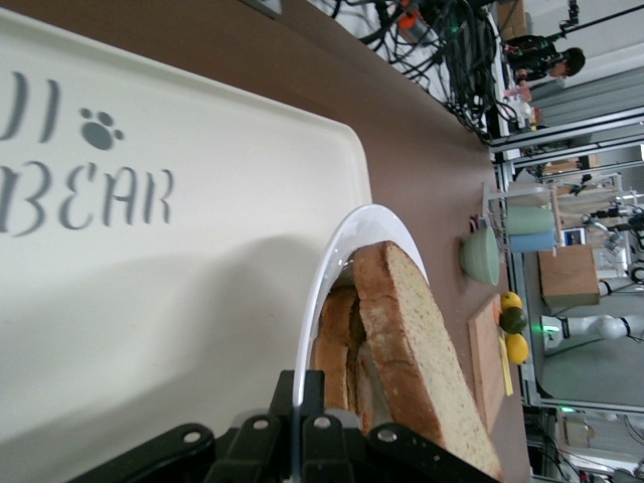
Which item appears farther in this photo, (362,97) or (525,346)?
(525,346)

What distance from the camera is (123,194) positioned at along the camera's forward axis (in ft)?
0.627

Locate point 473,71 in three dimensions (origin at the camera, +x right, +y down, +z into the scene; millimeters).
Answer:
(369, -434, 964)

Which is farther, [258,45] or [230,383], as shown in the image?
[258,45]

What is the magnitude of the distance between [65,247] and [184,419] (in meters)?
0.107

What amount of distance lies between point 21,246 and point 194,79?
0.131 metres

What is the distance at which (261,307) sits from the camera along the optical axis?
26.7cm

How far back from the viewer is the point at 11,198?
0.498 feet

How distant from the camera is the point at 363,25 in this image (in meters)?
0.500

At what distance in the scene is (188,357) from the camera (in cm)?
21.3

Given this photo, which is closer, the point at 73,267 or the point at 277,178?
the point at 73,267

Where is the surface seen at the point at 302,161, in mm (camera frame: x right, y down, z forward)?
(-19, -71, 328)

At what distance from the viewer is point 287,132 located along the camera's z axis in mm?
314

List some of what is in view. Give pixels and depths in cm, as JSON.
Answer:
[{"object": "tray", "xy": [151, 301], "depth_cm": 19.8}, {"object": "bread", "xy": [413, 342], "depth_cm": 16.9}]

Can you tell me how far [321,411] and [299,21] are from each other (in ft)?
1.124

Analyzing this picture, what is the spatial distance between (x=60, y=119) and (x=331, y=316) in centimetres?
15.2

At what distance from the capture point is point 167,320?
0.204 meters

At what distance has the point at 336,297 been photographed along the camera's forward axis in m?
0.198
